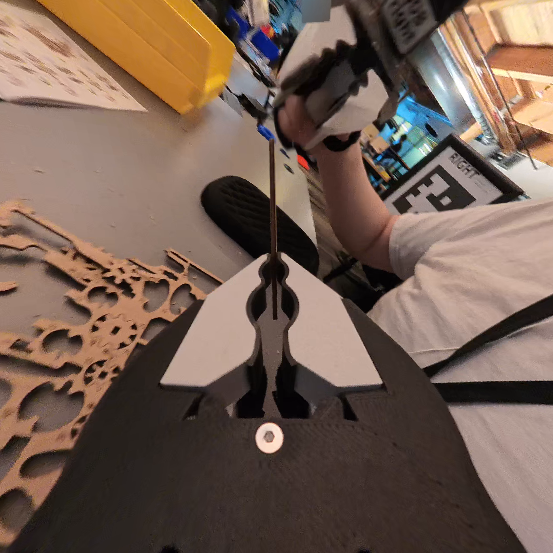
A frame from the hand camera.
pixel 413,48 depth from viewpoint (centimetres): 20.1
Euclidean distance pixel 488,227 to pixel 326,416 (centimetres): 35.6
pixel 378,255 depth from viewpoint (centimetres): 41.6
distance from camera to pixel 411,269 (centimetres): 37.5
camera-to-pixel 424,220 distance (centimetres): 36.1
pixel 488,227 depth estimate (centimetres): 28.9
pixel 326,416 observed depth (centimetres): 5.7
